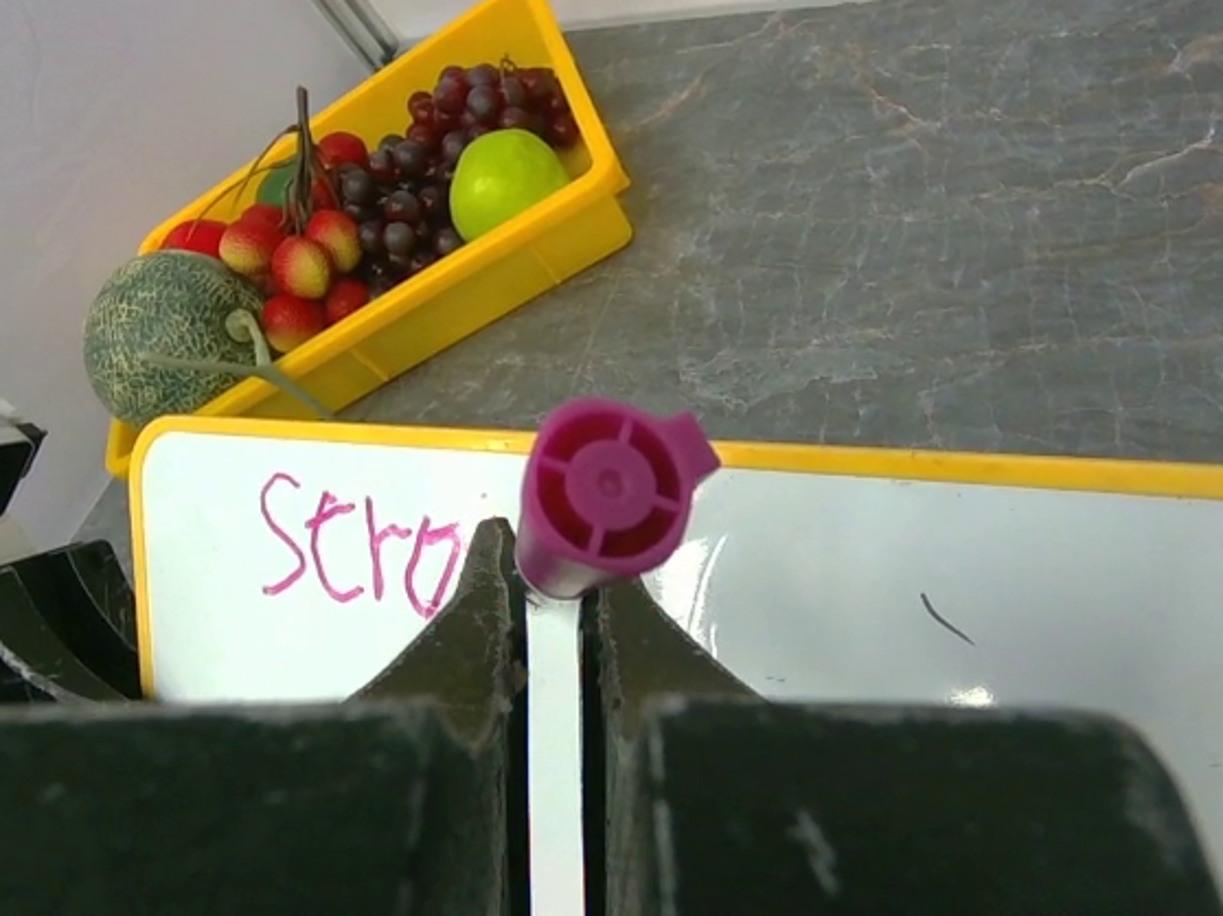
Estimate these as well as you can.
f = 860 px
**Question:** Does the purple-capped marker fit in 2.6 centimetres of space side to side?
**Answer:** Yes.

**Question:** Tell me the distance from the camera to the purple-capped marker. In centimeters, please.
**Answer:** About 7.4 centimetres.

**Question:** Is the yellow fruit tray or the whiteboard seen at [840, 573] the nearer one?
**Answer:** The whiteboard.

